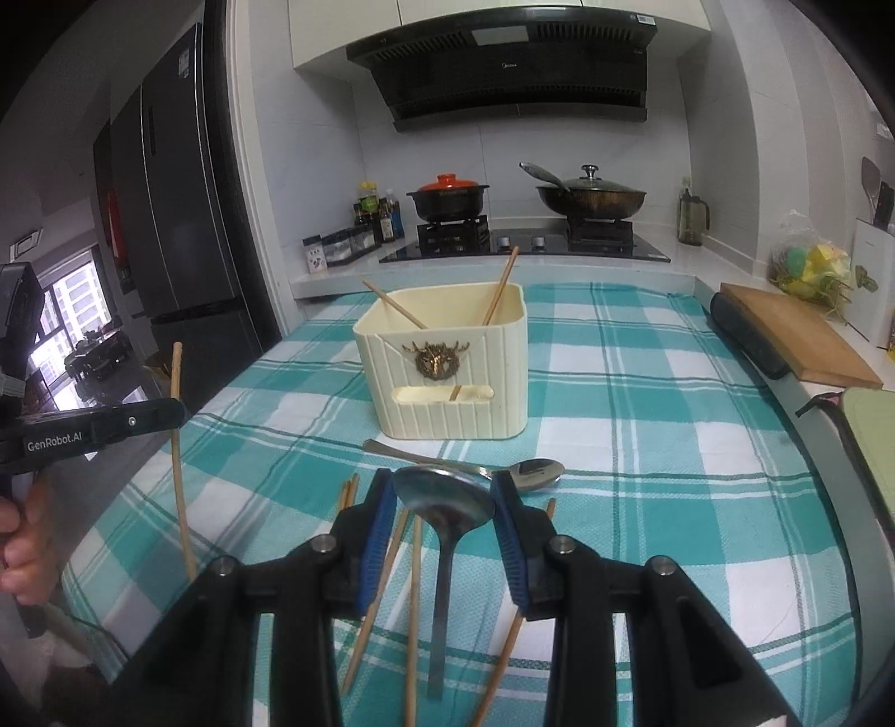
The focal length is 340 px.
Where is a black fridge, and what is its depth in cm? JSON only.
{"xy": [191, 248], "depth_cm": 83.3}
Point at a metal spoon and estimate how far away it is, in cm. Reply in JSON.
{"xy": [470, 506], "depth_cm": 10.5}
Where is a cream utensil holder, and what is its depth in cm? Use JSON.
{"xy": [411, 367], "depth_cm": 30.4}
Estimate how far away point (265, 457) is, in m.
0.354
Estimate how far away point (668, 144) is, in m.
0.765
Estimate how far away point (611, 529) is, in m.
0.229
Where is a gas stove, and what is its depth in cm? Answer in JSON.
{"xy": [467, 238], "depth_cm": 91.7}
